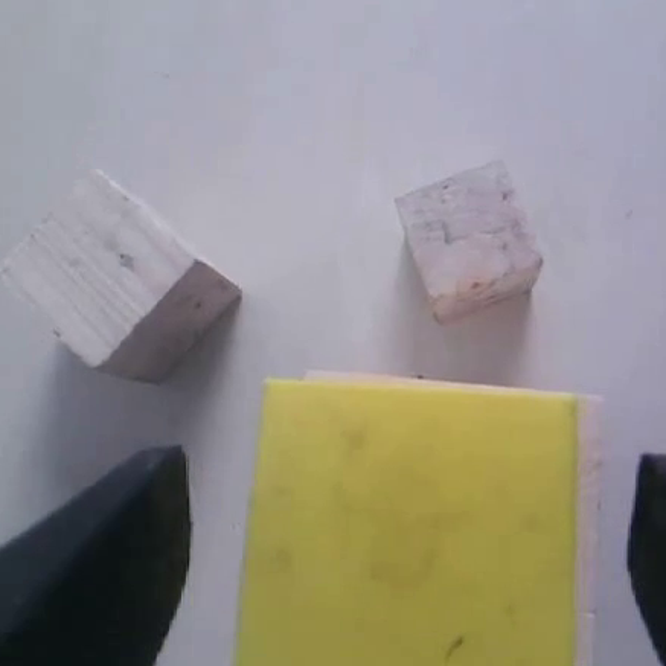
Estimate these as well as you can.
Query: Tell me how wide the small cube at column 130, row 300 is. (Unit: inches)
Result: 2.5 in
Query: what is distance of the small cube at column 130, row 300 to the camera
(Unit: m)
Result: 0.243 m
